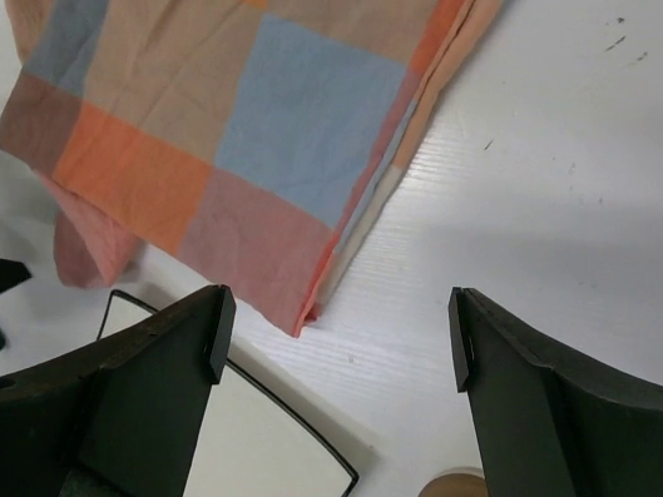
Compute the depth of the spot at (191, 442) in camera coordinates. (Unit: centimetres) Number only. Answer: 12.6
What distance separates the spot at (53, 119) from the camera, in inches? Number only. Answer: 13.9
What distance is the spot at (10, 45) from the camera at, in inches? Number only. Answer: 14.8
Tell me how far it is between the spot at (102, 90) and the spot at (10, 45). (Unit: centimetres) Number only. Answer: 10.4
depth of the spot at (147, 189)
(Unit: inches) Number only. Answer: 13.4
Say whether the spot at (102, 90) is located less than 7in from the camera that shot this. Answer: no
